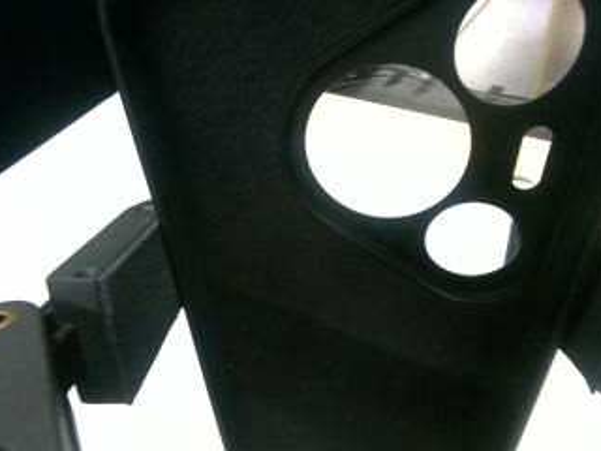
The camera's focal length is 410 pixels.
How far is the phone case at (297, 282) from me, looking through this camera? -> 8.4 centimeters
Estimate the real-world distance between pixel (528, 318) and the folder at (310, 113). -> This photo doesn't show any folder.
